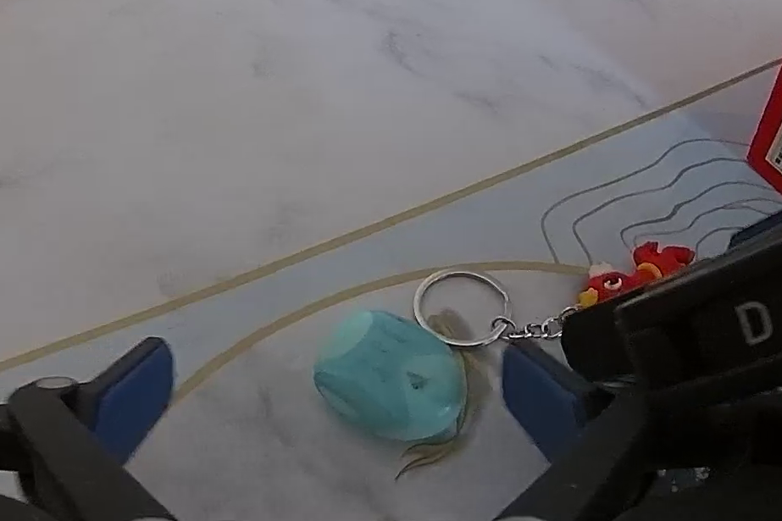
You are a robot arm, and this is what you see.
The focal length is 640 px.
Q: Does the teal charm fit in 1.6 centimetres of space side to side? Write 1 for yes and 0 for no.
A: 0
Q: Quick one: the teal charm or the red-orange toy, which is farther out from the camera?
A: the red-orange toy
